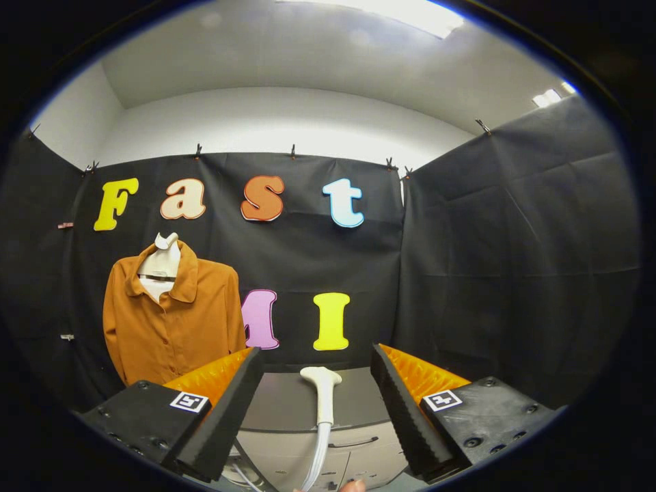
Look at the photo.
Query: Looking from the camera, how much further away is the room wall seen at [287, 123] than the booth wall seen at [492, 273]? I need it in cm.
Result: Estimated 58.7 centimetres.
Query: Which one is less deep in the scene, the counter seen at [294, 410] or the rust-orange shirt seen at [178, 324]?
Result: The counter is in front.
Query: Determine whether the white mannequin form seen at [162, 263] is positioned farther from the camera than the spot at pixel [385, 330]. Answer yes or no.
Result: No
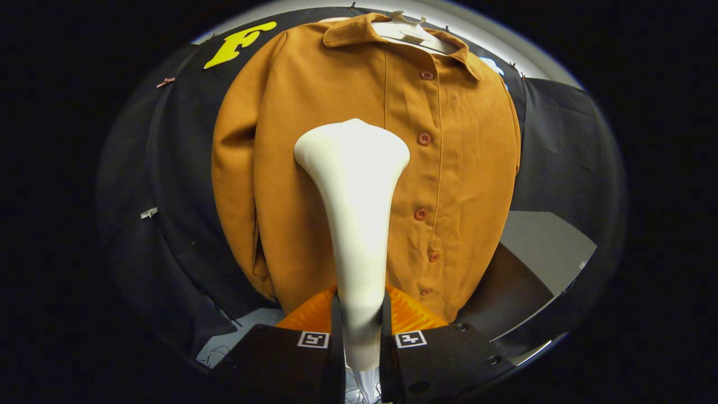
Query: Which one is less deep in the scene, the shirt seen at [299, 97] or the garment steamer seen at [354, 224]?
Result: The garment steamer is in front.
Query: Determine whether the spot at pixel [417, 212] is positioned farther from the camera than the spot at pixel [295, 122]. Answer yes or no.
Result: Yes
